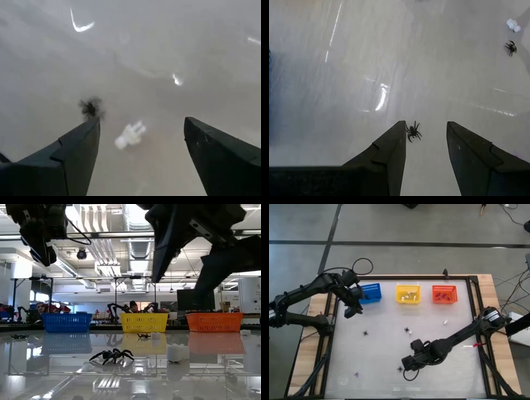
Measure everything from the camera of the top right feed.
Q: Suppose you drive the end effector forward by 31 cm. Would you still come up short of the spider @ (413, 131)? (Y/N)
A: N
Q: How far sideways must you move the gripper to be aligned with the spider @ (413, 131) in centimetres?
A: 0.6 cm left
